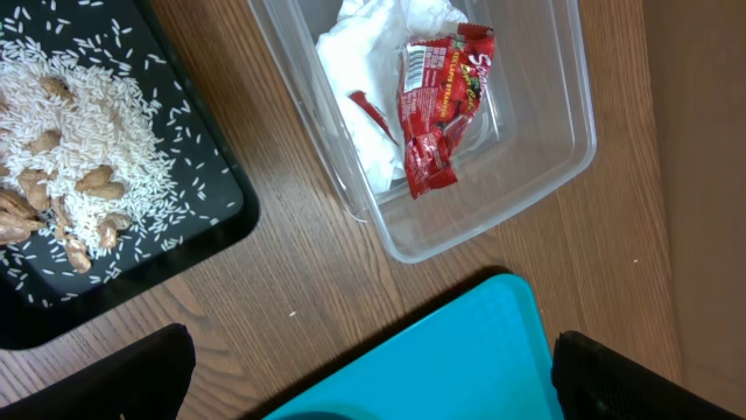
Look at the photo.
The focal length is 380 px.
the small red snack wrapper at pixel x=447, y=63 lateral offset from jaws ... Right: 0.05 m
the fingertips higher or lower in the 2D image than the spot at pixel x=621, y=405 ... Higher
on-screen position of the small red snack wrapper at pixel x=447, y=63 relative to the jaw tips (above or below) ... Above
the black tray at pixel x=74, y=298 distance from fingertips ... 0.29 m
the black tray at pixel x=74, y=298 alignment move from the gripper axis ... Left: 0.22 m, then down: 0.11 m
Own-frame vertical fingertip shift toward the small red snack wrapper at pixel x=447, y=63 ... Up
